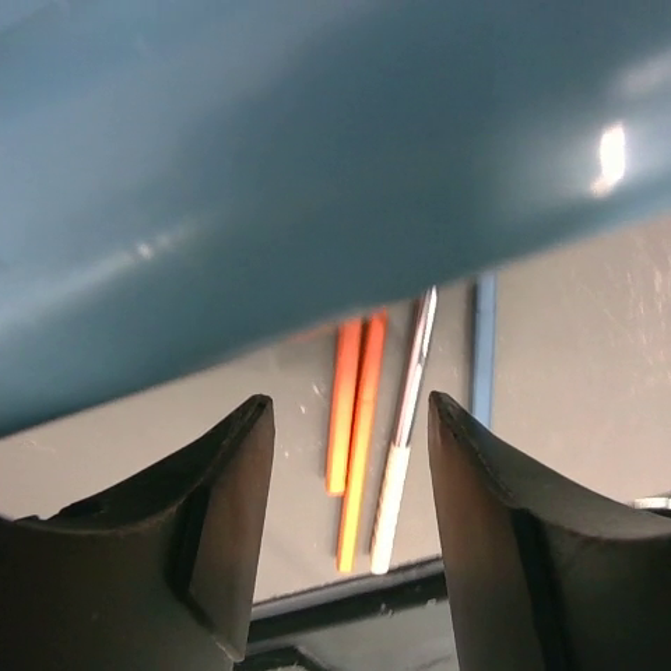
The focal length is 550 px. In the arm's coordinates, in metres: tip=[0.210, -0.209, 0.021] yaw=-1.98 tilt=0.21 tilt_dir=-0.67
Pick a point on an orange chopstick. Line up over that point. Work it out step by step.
Orange chopstick: at (373, 341)
Where the gripper would land: (347, 376)
Offset right in the image: about 0.007 m
Offset up in the image: about 0.013 m
Image right, in the arm's axes = (cos(yaw), sin(yaw)) = (cos(-1.98), sin(-1.98)) = (-0.398, -0.917)
Image up, in the arm's axes = (-sin(yaw), cos(yaw)) = (0.917, -0.398)
Move = offset right * image right + offset up * image up = 0.007 * (-0.398, -0.917) + 0.013 * (0.917, -0.398) = (0.009, -0.012) m
Target = tip + move = (0.210, -0.209) + (0.009, -0.012) = (0.219, -0.221) m
Distance to move = sqrt(0.009^2 + (-0.012)^2) = 0.015 m
Already lined up (within 0.02 m)? 0.015 < 0.02, so yes
